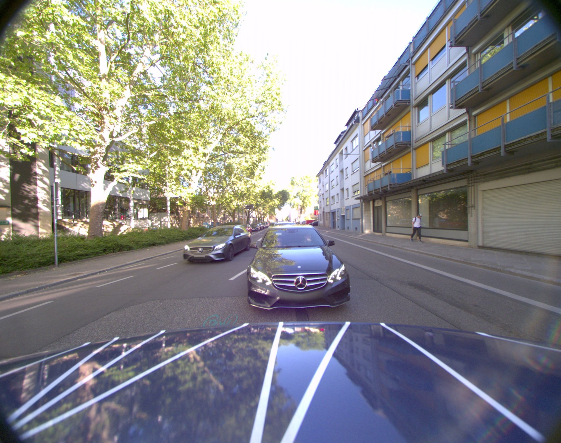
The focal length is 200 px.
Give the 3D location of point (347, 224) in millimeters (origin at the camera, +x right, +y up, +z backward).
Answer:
(9020, -89, -27038)

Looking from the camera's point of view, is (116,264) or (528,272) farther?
(116,264)

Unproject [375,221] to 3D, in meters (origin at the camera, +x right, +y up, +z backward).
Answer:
(8.98, 0.20, -18.77)

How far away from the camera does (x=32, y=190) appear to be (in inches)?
519

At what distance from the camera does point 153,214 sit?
40875 mm

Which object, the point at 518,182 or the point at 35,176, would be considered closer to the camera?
the point at 518,182

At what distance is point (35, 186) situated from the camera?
43.8 feet

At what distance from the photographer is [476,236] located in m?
8.87

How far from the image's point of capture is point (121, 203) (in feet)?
101

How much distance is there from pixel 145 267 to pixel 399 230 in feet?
53.0

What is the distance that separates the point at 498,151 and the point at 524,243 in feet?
11.4

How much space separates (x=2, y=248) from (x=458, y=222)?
2674 centimetres

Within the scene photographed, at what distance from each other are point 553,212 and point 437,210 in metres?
11.2

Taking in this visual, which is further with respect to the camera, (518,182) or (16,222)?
(16,222)

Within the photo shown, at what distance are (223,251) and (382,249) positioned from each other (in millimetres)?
8745

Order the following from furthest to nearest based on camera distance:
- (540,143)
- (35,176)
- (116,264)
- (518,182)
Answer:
(35,176)
(116,264)
(518,182)
(540,143)

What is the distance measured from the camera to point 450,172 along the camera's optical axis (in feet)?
28.4

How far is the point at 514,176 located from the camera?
7.46 meters

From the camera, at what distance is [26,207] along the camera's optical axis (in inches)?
506

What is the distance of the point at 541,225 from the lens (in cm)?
671

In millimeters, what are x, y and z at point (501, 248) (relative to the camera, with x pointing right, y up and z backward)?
(8875, -1006, -7941)

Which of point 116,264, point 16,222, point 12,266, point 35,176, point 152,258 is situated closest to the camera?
point 12,266

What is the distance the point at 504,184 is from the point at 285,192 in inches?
1772
